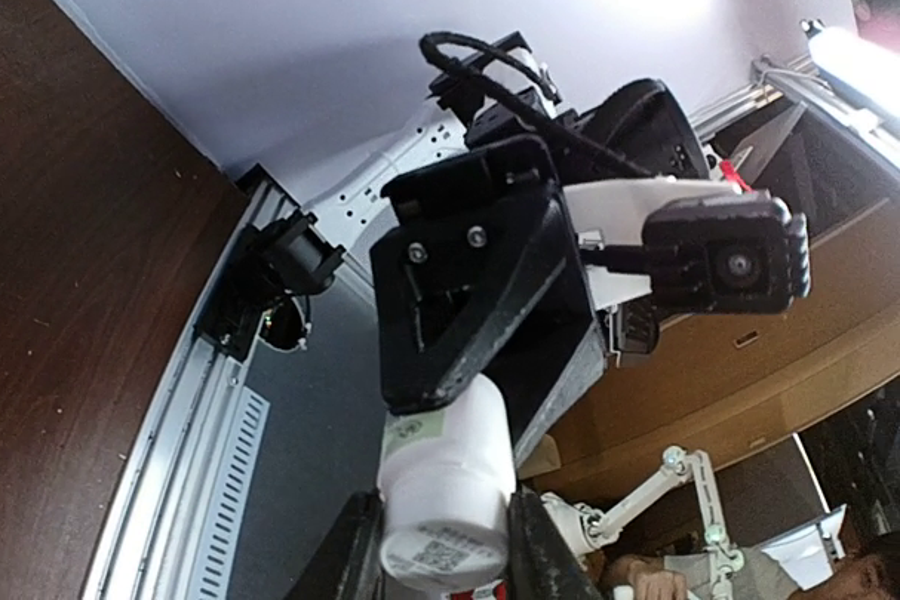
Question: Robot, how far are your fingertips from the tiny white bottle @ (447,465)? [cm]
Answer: 1.3 cm

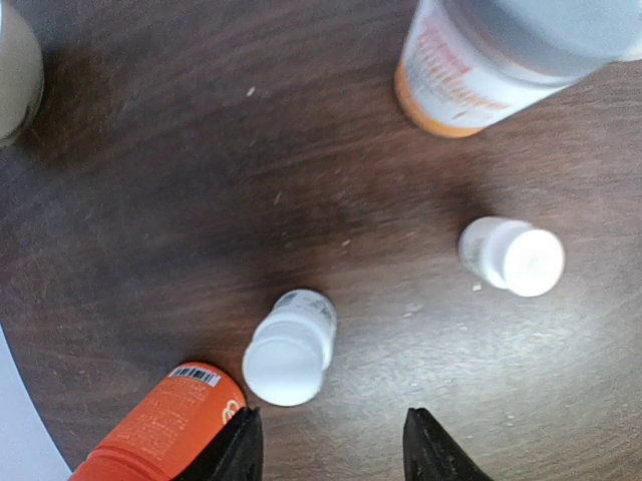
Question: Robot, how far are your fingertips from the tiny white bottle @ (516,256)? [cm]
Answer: 8.5 cm

